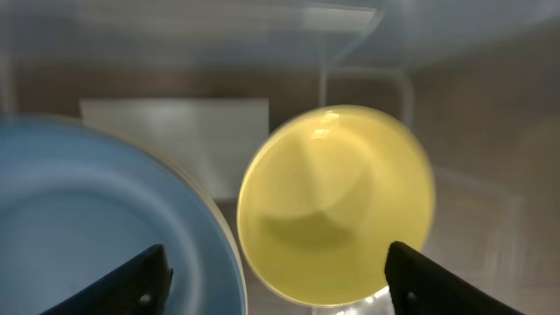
The blue plate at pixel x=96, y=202 sits fourteen centimetres from the gripper's fingertips.
